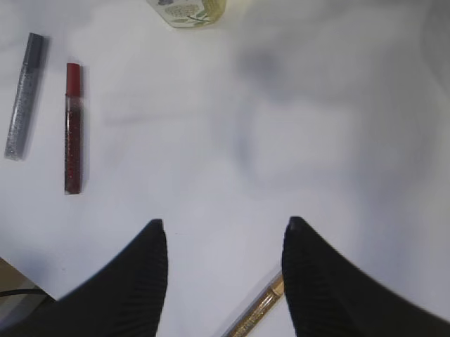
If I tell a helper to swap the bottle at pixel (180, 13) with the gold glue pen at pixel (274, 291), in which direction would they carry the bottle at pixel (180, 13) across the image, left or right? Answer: Right.
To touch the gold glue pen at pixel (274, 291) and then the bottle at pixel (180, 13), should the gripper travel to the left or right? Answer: Left.
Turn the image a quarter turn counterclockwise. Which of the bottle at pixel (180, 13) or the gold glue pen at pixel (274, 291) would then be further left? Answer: The bottle.
